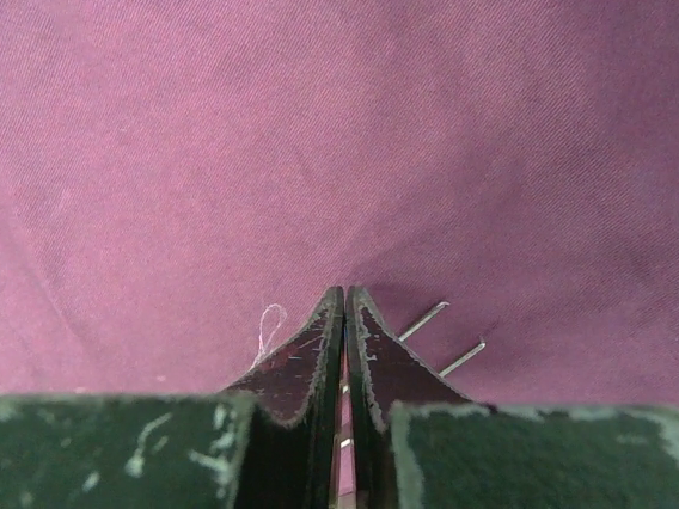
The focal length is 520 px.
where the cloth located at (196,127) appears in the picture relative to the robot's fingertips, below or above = above
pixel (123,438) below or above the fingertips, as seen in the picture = below
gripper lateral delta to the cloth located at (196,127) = 4 centimetres left
